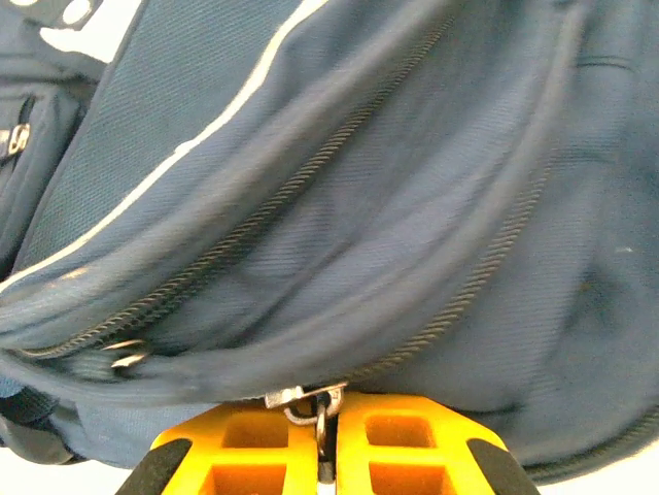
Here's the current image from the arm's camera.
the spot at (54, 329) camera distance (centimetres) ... 7.0
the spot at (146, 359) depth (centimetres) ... 7.2
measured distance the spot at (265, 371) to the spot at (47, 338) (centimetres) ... 4.0
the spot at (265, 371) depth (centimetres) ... 6.5
